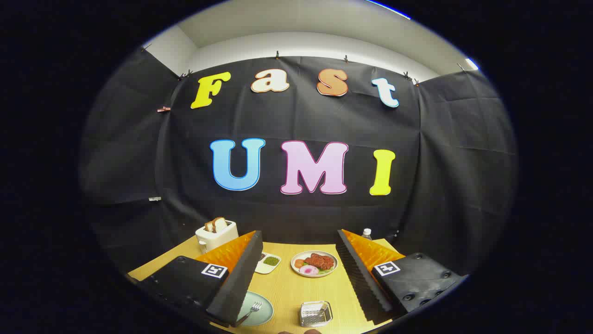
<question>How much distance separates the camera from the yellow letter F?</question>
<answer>approximately 29.4 inches</answer>
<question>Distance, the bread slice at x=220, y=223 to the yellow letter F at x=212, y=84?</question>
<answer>approximately 40.2 inches</answer>
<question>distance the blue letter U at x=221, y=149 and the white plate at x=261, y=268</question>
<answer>approximately 28.2 inches</answer>
